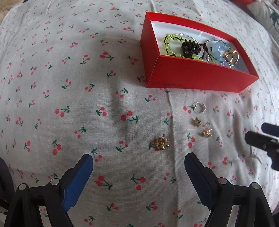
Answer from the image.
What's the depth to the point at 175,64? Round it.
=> 5 inches.
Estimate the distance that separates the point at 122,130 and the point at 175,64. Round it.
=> 3 inches.
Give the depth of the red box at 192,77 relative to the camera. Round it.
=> 5 inches.
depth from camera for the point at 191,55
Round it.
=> 5 inches.
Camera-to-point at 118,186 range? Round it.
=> 5 inches.
